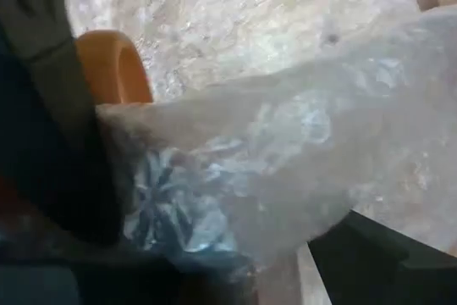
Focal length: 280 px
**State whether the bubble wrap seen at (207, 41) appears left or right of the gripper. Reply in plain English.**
In this image, the bubble wrap seen at (207, 41) sits on the gripper's left.

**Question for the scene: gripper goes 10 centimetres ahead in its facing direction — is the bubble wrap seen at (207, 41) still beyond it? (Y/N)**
N

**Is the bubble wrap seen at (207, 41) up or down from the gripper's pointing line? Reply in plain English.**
For pointing at the bubble wrap seen at (207, 41), the required vertical shift in the gripper's frame is up.

